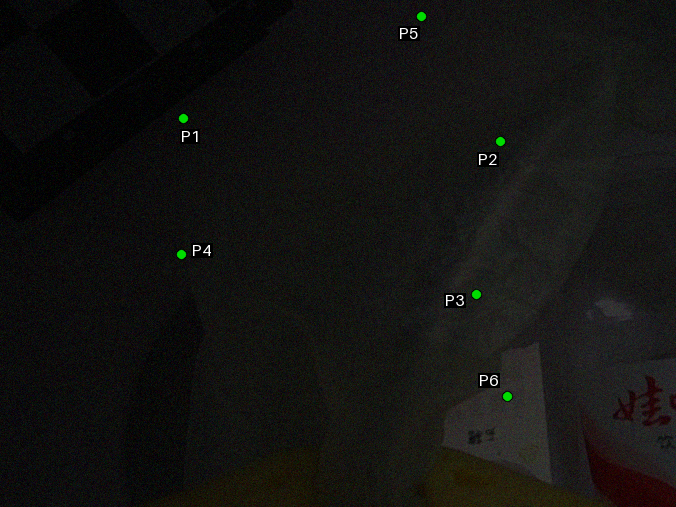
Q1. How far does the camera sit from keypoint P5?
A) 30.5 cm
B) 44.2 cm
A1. B

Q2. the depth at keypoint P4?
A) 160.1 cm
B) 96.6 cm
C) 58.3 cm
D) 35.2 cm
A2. D

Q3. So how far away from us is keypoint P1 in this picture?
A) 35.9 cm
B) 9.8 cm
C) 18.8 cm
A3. A

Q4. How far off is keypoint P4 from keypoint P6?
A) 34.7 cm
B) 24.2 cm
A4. B

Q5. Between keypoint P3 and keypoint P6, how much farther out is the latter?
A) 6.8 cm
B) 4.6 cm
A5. A

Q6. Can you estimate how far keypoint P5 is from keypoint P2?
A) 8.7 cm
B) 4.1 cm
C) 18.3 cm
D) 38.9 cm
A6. D

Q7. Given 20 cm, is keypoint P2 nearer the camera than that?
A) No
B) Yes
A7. B

